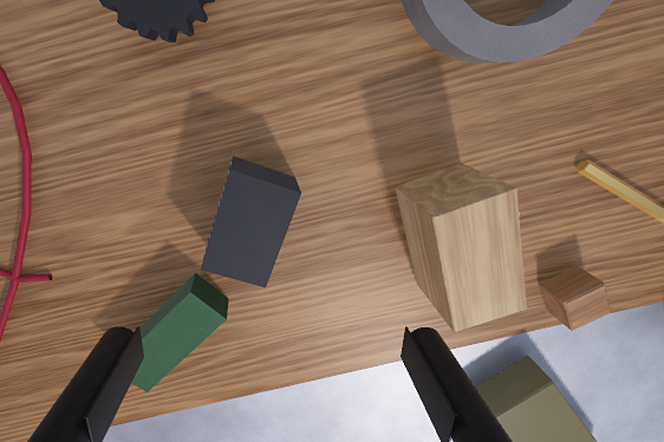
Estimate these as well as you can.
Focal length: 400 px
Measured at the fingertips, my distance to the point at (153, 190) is 15.1 cm.
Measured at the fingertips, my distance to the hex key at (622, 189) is 25.4 cm.
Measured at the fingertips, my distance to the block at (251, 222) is 10.3 cm.
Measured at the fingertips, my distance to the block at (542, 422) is 28.3 cm.
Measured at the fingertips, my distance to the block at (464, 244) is 12.7 cm.
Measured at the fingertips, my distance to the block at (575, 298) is 23.4 cm.
